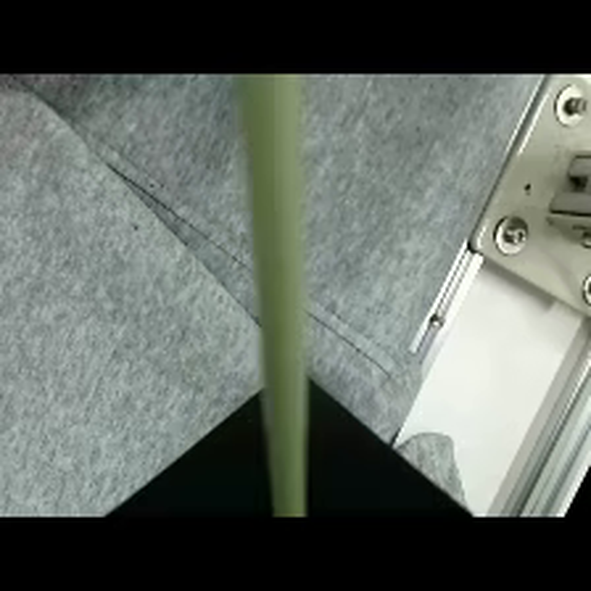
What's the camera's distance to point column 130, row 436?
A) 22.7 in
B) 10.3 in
B) 10.3 in
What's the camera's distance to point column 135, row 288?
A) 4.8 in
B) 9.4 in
B) 9.4 in
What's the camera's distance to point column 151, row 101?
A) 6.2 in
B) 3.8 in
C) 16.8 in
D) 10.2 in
D) 10.2 in
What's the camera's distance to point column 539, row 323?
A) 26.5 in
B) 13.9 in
B) 13.9 in
